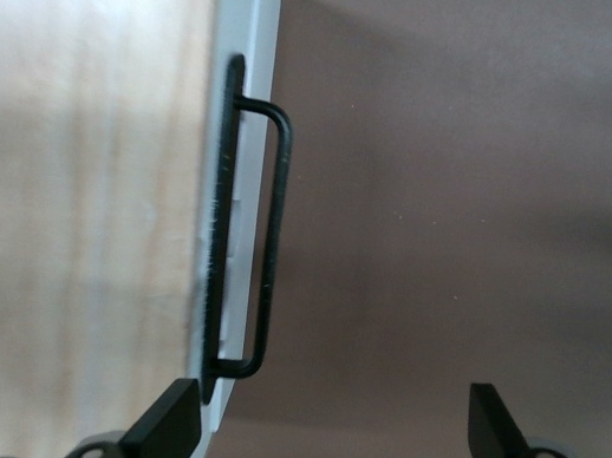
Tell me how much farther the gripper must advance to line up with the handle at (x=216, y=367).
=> The handle at (x=216, y=367): 7.6 centimetres.
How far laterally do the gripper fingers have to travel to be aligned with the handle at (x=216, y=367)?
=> 6.8 centimetres to the left, more or less.
